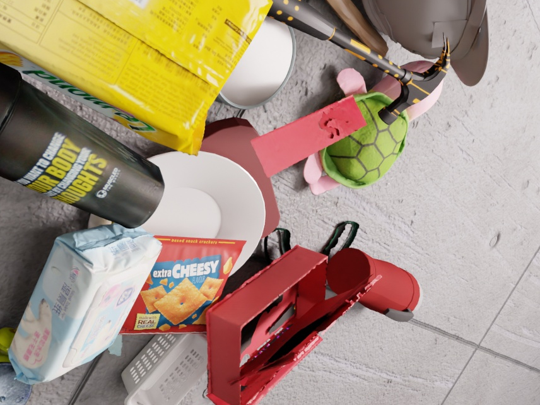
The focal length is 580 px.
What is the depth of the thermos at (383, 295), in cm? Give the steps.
Opposite edges: (327, 263), (418, 301)
Actual size across the view ≈ 16.0 cm
Apparent size = √((418 - 327)² + (301 - 263)²) = 99 px
Depth = focal length · actual size / apparent size = 580 · 16.0 / 99 = 93.7 cm
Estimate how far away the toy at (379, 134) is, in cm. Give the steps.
Opposite edges: (359, 72), (314, 194)
Actual size across the view ≈ 17.8 cm
Apparent size = √((359 - 314)² + (194 - 72)²) = 130 px
Depth = focal length · actual size / apparent size = 580 · 17.8 / 130 = 79.4 cm
